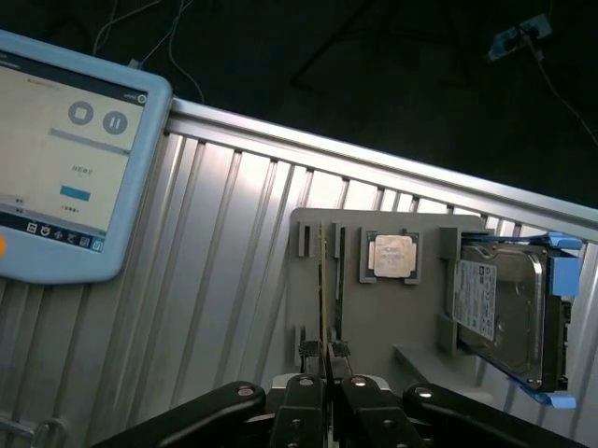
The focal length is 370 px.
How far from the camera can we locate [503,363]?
28.3 centimetres

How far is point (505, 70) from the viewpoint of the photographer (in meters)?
1.259

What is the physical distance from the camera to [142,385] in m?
0.388

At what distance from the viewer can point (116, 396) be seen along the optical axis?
1.270 feet

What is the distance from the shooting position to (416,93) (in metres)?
1.243

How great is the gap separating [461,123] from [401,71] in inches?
10.65

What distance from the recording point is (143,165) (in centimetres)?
35.9

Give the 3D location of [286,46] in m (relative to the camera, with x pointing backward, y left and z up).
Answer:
(-1.242, 0.039, 0.620)

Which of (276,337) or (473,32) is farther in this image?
(473,32)

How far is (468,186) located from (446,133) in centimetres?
93.7

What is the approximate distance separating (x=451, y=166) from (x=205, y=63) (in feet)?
2.968

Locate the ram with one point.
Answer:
[324, 279]

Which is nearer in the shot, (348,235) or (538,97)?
(348,235)

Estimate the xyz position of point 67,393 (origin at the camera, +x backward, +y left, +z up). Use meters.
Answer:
(-0.385, 0.244, -0.175)

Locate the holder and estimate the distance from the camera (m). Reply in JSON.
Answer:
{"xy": [373, 317], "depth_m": 0.391}

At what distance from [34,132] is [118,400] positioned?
28.8 centimetres

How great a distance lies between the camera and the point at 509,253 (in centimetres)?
28.1

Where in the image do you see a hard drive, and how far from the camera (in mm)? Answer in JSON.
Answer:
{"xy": [501, 308], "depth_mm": 288}

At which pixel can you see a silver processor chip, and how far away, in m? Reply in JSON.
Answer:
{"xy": [391, 255], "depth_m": 0.379}

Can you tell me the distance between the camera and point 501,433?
0.267ft

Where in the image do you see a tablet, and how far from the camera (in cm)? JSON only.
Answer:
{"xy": [66, 159], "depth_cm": 35.8}
